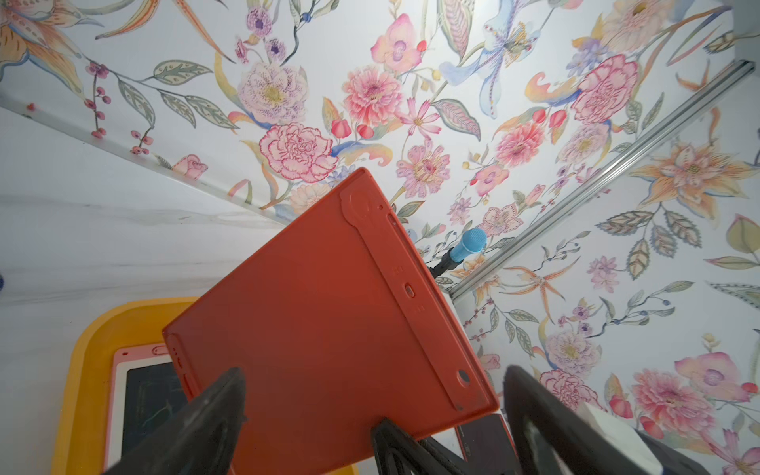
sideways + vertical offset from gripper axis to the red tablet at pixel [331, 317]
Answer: Left by 0.026 metres / down by 0.023 metres.
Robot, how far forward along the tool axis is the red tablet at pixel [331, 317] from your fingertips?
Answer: Around 0.054 metres.
